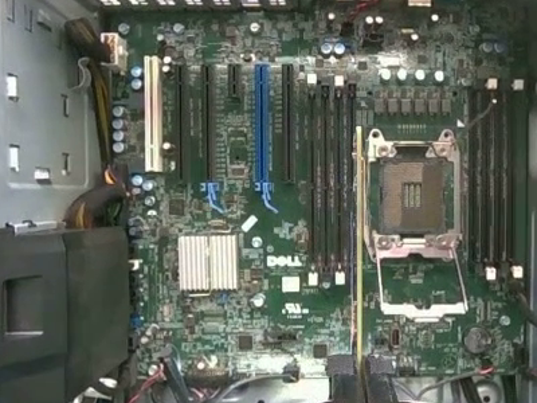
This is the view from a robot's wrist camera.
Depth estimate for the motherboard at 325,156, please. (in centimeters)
40.9
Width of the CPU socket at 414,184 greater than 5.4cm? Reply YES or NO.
YES.
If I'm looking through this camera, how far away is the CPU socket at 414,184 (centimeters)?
41.2
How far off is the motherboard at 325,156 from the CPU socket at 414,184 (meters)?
0.072
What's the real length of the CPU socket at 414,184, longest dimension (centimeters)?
13.7
